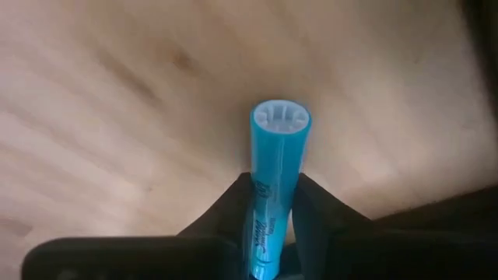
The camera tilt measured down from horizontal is 45°.
